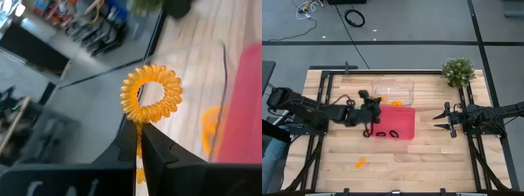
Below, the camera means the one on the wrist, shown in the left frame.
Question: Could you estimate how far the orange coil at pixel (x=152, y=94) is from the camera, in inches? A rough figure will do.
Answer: 19 inches

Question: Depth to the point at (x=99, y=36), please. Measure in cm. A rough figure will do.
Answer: 346 centimeters

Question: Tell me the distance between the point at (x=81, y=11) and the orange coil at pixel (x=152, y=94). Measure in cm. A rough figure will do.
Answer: 298 centimeters

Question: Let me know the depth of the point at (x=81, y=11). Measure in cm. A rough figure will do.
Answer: 292 centimeters

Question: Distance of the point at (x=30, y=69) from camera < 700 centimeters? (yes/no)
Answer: Yes

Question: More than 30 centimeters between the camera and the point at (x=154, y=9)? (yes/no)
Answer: Yes

